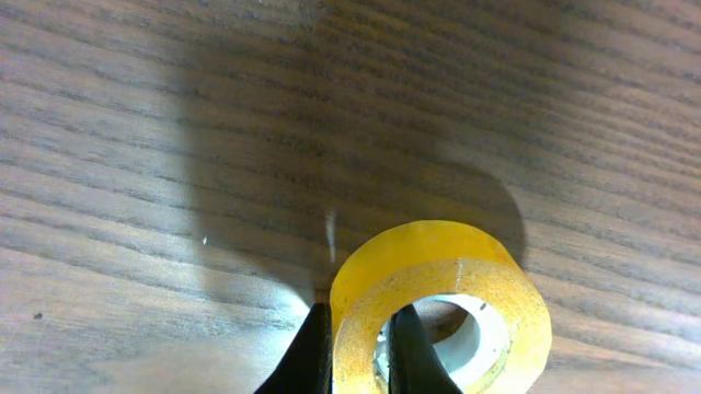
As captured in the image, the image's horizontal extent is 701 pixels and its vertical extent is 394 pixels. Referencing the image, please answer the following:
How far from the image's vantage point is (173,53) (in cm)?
7.3

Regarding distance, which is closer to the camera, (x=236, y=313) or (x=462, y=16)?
(x=462, y=16)

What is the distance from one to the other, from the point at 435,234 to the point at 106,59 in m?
0.081

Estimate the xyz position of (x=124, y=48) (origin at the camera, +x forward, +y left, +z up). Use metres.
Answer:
(0.072, 0.047, 0.030)

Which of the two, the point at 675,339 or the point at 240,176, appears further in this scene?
the point at 675,339

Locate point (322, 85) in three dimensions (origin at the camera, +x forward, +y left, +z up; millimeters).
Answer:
(78, 7, 24)

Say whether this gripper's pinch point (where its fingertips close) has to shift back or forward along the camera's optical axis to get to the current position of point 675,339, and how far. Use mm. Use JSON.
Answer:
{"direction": "forward", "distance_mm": 23}

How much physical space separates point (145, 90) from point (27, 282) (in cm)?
6.2

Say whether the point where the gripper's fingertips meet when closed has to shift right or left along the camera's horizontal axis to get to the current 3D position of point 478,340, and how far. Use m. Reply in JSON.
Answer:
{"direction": "right", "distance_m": 0.035}

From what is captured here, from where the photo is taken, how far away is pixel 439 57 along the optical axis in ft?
0.255

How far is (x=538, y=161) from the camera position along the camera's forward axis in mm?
89

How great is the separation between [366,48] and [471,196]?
45 millimetres

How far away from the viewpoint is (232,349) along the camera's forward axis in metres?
0.105

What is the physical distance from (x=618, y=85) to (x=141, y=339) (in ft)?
0.464

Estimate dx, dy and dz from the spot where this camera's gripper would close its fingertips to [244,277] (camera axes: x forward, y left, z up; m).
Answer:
(0.000, 0.028, 0.012)

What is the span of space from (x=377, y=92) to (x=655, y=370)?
13.8 cm

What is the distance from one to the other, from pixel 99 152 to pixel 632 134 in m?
0.128

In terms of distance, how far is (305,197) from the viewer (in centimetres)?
8.8

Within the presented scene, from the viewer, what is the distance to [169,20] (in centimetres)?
7.1

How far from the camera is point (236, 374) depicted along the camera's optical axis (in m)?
0.109

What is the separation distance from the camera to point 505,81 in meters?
0.081

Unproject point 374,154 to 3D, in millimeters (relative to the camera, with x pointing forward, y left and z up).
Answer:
(85, -5, 10)

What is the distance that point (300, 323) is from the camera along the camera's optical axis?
0.103 metres

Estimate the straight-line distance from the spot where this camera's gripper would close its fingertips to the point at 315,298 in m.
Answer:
0.012

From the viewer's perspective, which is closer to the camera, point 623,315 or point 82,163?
point 82,163
